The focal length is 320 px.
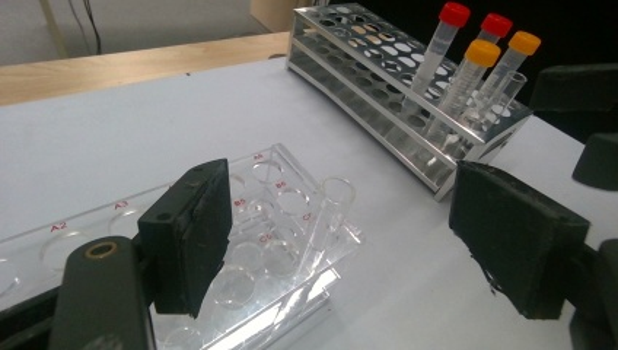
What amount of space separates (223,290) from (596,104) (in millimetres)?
217

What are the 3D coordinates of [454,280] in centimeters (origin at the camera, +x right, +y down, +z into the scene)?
(10.8, 7.9, 23.5)

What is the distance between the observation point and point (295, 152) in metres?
0.30

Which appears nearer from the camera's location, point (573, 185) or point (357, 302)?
point (357, 302)

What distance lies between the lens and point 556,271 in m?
0.06

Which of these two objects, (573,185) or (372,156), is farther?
(573,185)

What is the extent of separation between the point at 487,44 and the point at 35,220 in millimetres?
328

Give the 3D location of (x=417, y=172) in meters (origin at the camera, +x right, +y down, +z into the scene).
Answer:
(0.101, -0.002, 0.295)

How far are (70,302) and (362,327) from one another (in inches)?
7.12

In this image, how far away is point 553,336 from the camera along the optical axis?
0.721 ft

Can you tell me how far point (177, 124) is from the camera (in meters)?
0.29

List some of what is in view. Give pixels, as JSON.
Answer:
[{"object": "clear tube", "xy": [325, 219]}, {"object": "clear rack", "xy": [264, 241]}]

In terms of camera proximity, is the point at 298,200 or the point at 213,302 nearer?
the point at 213,302

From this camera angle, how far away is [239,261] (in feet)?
0.45

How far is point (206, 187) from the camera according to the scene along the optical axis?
82 millimetres

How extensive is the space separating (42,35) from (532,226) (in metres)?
2.16

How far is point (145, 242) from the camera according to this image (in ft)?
0.22

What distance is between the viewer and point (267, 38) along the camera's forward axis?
0.49 m
